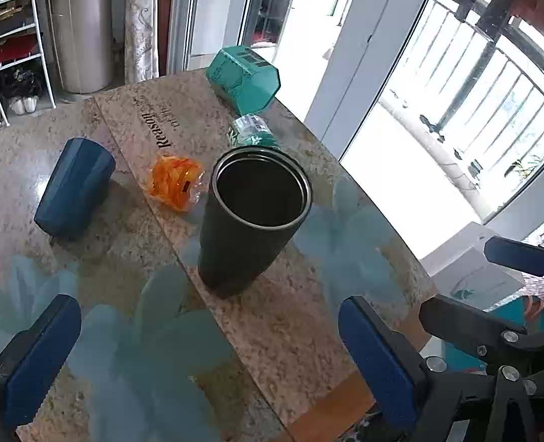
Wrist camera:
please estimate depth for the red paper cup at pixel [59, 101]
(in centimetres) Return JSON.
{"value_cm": null}
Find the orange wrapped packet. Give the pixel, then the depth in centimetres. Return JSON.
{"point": [175, 182], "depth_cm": 34.0}
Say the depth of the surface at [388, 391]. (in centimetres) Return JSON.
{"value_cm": 7.8}
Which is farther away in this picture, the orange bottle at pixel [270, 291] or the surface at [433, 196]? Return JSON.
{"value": null}
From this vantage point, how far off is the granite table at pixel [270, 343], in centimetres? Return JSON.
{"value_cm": 33.7}
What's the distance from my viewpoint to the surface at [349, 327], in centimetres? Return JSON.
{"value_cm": 10.8}
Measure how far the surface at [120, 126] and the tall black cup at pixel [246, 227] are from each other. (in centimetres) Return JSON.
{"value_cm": 34.9}
